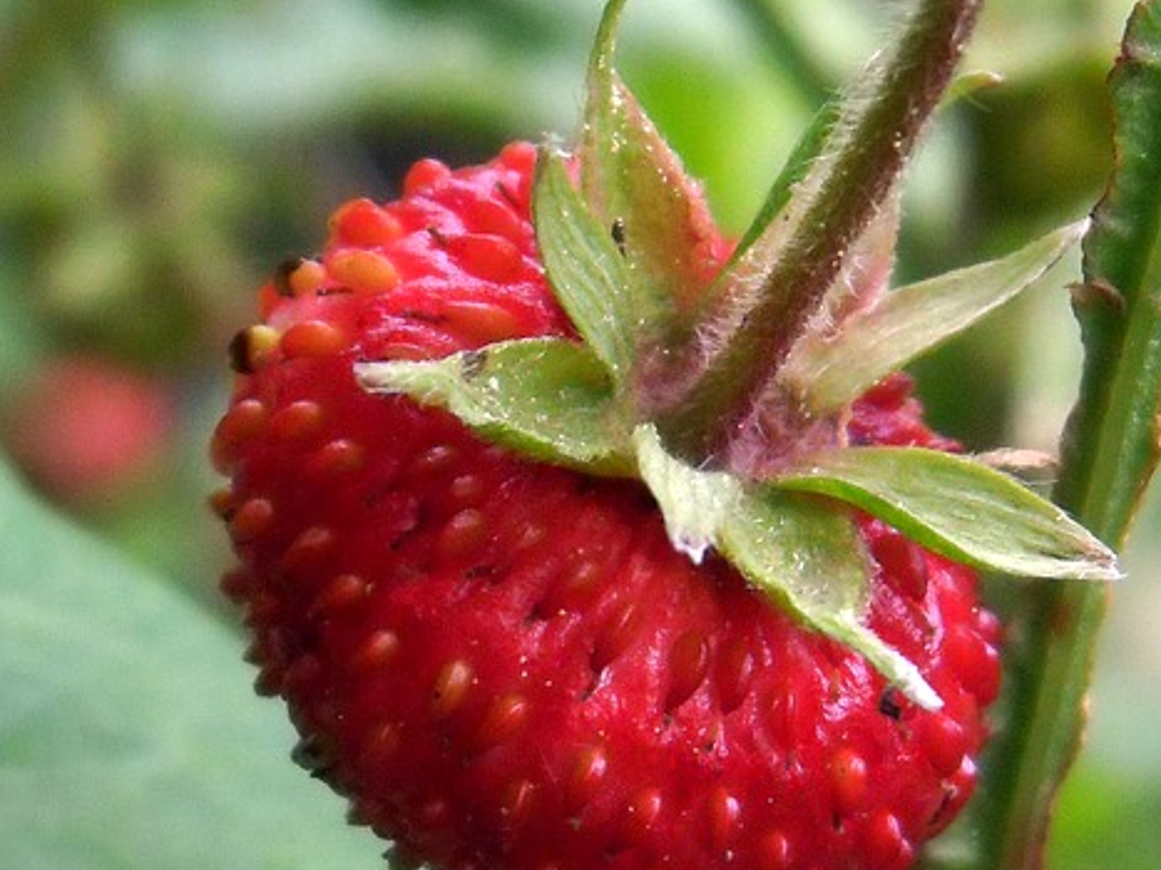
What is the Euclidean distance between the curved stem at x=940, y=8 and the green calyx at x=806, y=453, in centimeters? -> 1.0
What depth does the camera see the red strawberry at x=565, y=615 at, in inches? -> 3.0
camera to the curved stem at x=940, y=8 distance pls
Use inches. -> 2.8
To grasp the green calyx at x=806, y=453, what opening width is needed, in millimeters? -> 11
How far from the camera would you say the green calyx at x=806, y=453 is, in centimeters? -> 7.7
